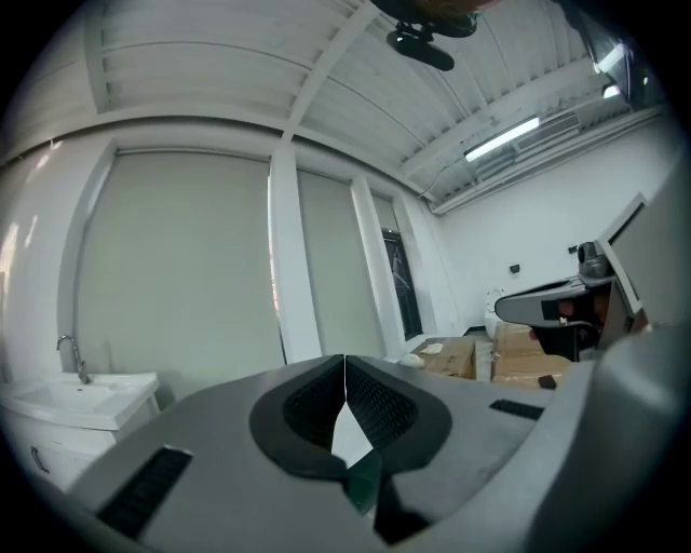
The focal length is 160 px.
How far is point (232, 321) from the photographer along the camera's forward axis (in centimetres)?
96.2

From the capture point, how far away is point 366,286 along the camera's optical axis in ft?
5.58

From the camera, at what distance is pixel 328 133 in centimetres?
146.2

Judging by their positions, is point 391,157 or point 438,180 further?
point 438,180

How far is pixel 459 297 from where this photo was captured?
8.738 feet

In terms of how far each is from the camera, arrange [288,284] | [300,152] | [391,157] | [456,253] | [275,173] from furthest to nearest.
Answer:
[456,253] → [391,157] → [300,152] → [275,173] → [288,284]

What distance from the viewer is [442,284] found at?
235.0 cm

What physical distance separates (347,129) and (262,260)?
66.92 inches

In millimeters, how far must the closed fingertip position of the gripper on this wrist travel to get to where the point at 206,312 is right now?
1192

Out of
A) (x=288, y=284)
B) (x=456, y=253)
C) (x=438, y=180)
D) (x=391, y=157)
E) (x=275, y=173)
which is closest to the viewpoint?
(x=288, y=284)

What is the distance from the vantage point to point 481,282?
245.2cm

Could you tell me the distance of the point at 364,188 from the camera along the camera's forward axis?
73.15 inches

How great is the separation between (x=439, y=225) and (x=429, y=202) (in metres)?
0.51

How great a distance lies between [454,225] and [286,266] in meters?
3.23

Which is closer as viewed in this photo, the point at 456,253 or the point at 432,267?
the point at 432,267

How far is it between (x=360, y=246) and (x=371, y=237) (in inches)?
6.73

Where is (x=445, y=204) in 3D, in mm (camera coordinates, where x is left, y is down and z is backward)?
(-1979, -1391, -2710)

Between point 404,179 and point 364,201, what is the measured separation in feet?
3.16

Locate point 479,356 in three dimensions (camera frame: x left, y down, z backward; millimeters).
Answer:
(-1761, 1034, -1612)

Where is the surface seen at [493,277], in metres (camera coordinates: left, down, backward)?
(-2.654, 0.008, -2.273)

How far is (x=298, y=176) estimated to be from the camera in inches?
61.04

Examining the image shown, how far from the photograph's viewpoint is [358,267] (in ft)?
5.61

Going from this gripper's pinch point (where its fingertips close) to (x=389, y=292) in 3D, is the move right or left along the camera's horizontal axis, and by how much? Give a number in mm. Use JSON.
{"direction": "right", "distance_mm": 463}

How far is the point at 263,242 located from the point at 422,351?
1572 mm

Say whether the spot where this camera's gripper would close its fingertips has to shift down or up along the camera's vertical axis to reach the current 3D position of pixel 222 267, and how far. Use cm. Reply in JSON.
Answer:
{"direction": "up", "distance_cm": 11.9}

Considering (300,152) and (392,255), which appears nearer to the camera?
(300,152)

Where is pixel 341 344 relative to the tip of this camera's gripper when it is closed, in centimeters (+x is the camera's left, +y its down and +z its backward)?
(1.7, 53.5, -125.5)
